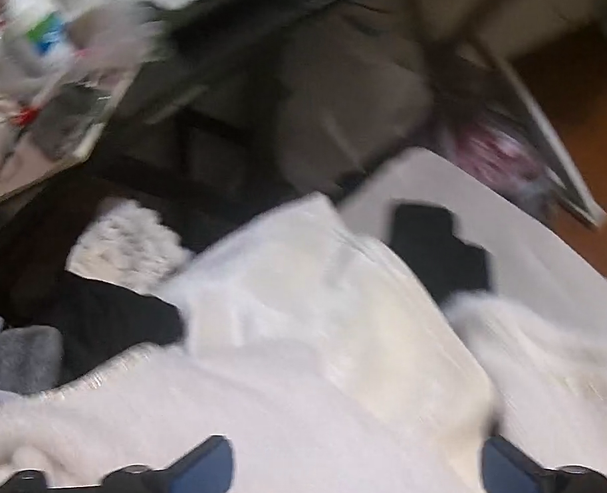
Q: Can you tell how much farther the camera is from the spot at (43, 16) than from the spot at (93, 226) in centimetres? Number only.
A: 10.4
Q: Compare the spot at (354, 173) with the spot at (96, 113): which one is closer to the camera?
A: spot at (96, 113)
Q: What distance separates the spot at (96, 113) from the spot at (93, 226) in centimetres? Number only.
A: 12.7
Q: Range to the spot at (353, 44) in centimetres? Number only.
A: 85.9
